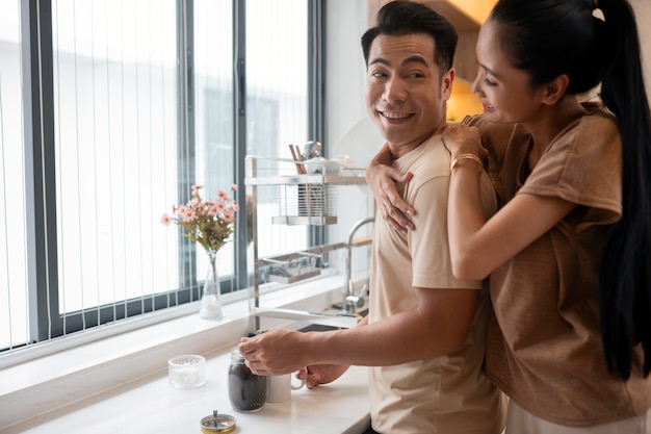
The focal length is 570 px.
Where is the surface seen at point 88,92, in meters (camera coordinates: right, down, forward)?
(-0.71, -0.38, 1.71)

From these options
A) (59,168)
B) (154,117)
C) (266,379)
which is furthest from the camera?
(154,117)

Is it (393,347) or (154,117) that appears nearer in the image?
(393,347)

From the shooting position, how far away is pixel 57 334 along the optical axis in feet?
5.41

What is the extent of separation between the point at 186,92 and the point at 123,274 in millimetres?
697

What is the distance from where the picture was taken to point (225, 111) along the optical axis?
2.30 m

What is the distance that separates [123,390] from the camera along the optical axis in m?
1.49

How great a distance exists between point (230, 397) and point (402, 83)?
0.81m

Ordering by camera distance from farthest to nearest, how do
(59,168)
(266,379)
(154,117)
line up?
1. (154,117)
2. (59,168)
3. (266,379)

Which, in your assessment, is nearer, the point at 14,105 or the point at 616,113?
the point at 616,113

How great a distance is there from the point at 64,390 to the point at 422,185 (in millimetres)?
1017

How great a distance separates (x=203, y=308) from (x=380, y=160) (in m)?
0.98

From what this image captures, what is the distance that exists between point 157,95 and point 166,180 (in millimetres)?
295

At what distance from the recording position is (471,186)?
943 mm

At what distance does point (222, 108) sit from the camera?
2285 mm

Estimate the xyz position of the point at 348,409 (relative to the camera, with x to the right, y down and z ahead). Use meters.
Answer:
(0.06, 0.45, 1.34)

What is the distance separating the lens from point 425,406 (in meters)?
1.04

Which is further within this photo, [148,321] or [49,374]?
[148,321]

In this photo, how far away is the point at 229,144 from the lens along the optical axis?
7.66 ft

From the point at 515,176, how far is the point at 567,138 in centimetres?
18

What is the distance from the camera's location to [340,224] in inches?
114

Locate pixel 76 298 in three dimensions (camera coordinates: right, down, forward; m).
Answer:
(-0.75, 0.24, 1.71)

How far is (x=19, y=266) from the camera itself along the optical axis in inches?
61.8
